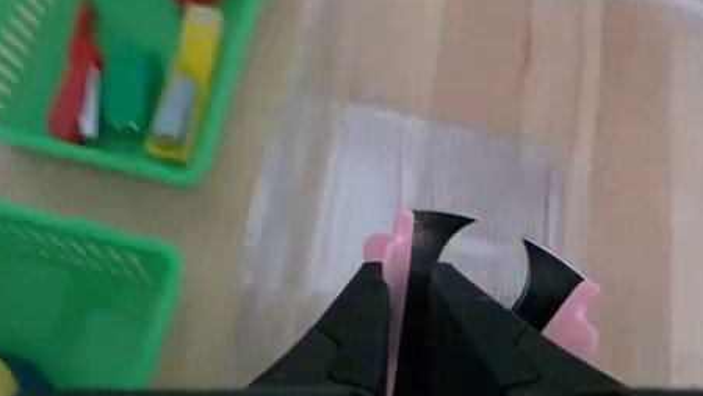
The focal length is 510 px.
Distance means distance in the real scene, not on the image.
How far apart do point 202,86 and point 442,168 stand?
0.121 meters

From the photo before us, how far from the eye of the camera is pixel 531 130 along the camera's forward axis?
0.267m

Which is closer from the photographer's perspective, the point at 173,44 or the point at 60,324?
the point at 60,324

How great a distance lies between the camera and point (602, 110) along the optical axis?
0.278 meters

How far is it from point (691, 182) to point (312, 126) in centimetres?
21.0

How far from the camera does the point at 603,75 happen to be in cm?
28.3

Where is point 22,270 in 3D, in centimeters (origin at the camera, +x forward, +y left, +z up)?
(21.2, 13.7, -3.0)

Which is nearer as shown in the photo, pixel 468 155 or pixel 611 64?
pixel 468 155

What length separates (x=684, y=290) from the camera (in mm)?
258

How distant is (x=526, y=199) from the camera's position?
10.09 inches

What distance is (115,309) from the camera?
0.700ft

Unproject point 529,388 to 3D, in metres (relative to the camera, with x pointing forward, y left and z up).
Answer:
(0.058, -0.021, -0.022)

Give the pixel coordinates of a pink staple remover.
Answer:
[569,313]

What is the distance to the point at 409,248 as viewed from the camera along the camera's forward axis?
0.366 feet

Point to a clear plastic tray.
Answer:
(644,108)

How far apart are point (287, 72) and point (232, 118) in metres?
0.036

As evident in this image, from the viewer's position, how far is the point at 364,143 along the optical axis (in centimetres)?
25.1

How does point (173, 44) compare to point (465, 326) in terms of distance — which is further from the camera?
point (173, 44)

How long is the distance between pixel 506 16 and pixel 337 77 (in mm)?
106
